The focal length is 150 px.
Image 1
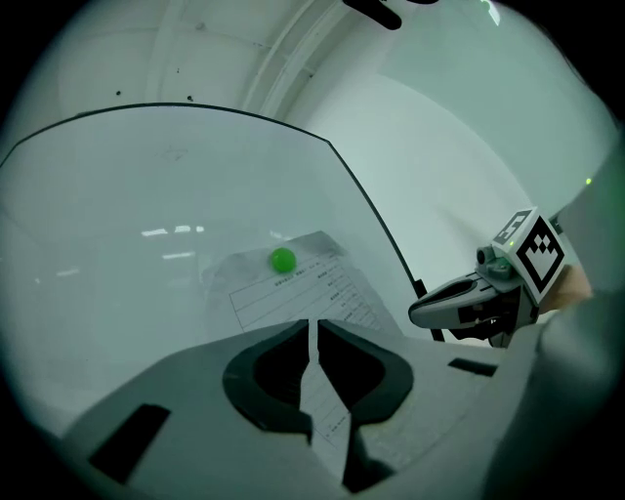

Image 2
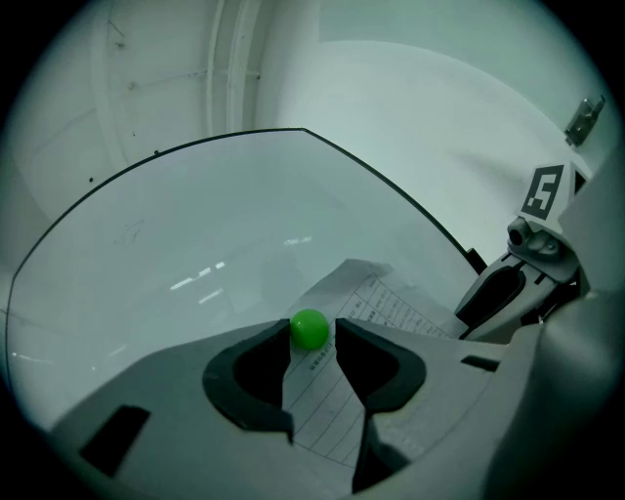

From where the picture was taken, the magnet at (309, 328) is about 98 mm away.
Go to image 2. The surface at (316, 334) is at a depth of 97 mm.
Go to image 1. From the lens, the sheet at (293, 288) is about 168 mm away.
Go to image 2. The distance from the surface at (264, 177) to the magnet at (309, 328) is 216 mm.
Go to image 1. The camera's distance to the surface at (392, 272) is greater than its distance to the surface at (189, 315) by 191 mm.
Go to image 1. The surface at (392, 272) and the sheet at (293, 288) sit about 230 mm from each other.
